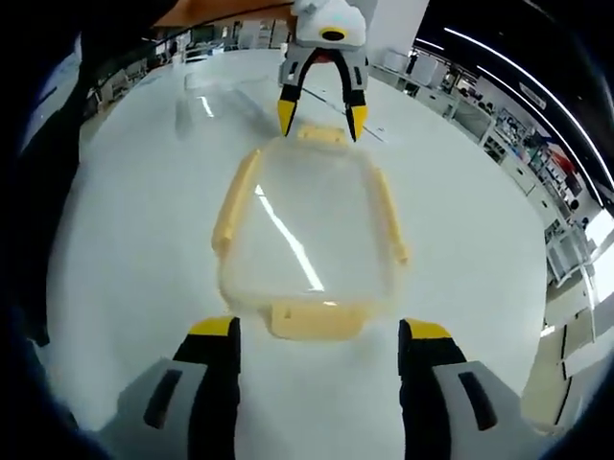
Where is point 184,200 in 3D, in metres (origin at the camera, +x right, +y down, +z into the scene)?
(-0.131, -0.033, 0.167)

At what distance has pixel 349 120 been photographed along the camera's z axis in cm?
22.3

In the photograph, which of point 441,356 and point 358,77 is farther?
point 358,77

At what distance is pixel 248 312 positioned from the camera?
12.6cm

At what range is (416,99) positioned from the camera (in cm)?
172.7

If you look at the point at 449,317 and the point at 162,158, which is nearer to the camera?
the point at 449,317

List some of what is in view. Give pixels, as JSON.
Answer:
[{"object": "clear storage box", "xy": [312, 244]}, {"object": "round white table", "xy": [125, 278]}]

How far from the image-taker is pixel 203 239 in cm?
15.0

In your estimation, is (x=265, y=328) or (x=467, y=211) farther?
(x=467, y=211)

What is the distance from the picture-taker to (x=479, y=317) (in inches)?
6.02

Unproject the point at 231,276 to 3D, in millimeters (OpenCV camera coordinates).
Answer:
(-64, 32, 139)

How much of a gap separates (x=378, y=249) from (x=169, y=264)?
181 mm

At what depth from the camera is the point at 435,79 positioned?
4.994ft

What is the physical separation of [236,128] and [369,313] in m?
0.291

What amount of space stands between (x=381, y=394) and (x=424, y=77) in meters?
2.669

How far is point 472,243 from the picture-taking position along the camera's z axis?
8.40 inches

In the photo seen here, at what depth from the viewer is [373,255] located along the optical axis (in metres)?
0.173

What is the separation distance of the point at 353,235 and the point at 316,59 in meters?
0.233
